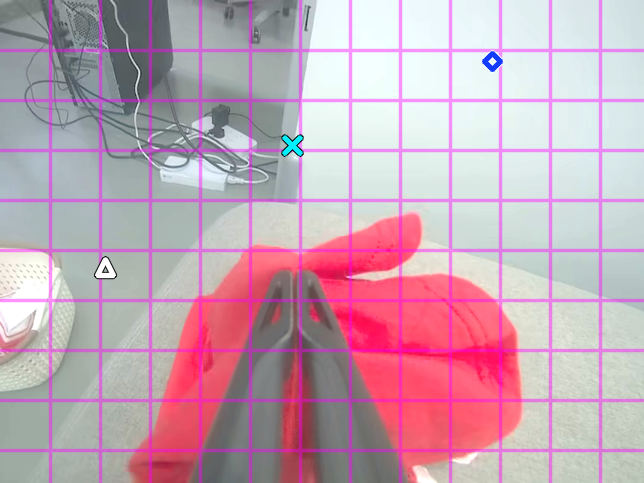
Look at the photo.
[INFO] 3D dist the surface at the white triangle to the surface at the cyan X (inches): 20.4
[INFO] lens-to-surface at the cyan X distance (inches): 27.7
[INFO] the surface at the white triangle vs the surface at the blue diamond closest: surface at the blue diamond
